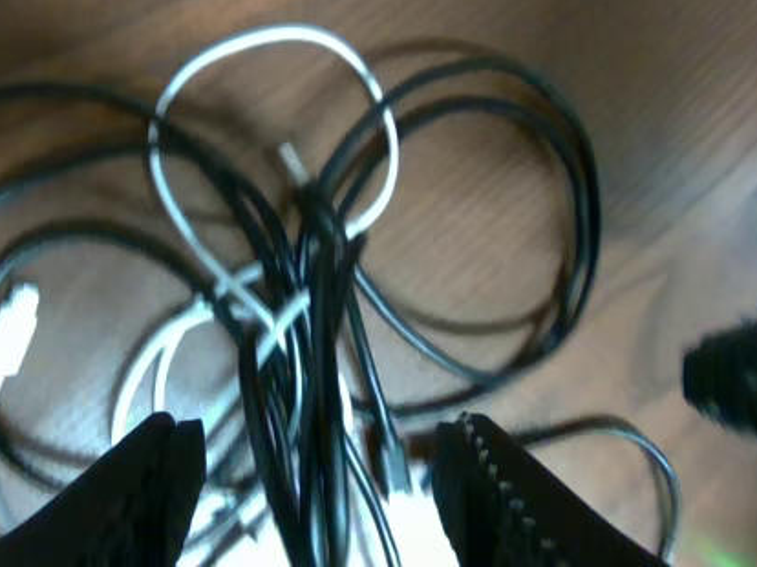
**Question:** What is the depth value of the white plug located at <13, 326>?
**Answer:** 17.6 centimeters

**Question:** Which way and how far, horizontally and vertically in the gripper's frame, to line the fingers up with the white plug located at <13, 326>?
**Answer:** 9.1 centimeters left, 2.9 centimeters down

